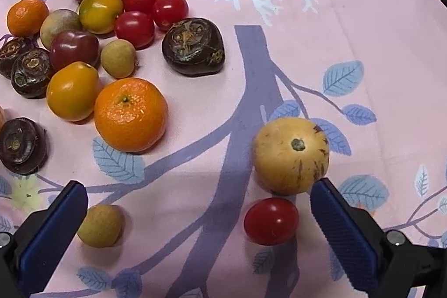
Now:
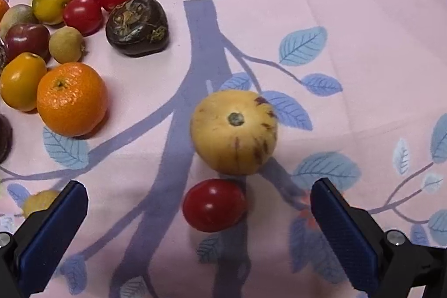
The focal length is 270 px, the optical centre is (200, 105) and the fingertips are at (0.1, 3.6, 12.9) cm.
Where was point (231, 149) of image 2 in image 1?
[295, 171]
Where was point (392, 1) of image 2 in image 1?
[416, 38]
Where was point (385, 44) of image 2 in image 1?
[411, 80]
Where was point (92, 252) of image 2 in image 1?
[149, 267]
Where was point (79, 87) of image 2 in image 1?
[146, 104]
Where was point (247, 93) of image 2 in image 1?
[305, 121]
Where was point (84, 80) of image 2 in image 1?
[150, 98]
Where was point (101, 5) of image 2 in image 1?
[153, 21]
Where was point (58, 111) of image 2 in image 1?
[123, 127]
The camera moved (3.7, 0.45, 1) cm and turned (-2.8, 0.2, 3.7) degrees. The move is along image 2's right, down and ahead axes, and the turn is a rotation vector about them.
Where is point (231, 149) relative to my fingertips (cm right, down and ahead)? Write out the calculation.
In image 1: (295, 171)
Lens distortion: too large to triangulate
Depth ≈ 12.5 cm
Right of the camera = (x − centre x) × depth / focal length = (231 − 200) × 12.5 / 270 = 1.4 cm
Down from the camera = (y − centre y) × depth / focal length = (149 − 105) × 12.5 / 270 = 2.0 cm
From the fingertips = (right, down, depth) − fingertips = (1.4, 2.0, 12.5) − (0.1, 3.6, 12.9) = (1.3, -1.6, -0.4) cm
Between the fingers? maybe
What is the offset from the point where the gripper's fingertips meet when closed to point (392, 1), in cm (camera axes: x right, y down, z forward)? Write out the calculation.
In image 1: (416, 38)
Lens distortion: too large to triangulate
Depth ≈ 18.9 cm
Right of the camera ≈ 17.8 cm
Down from the camera ≈ -9.7 cm
From the fingertips = (right, down, depth) − fingertips = (17.8, -9.7, 18.9) − (0.1, 3.6, 12.9) = (17.7, -13.3, 6.0) cm
Between the fingers? no
